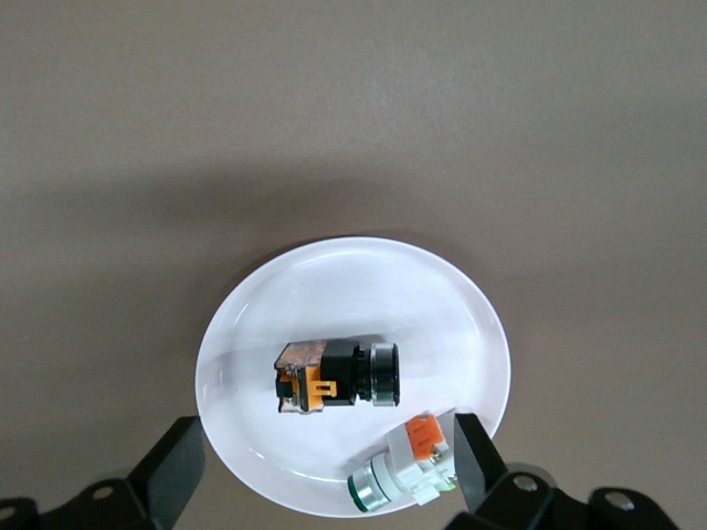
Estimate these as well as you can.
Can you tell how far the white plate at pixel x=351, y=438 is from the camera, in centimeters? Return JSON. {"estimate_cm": 27.9}
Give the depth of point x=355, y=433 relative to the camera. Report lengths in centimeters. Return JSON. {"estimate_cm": 27.8}
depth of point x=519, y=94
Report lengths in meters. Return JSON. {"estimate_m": 0.231}
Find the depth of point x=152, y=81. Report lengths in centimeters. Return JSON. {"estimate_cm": 21.6}
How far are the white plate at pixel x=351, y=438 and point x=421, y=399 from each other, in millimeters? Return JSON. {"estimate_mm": 53}
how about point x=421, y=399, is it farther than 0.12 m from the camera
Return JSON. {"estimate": true}
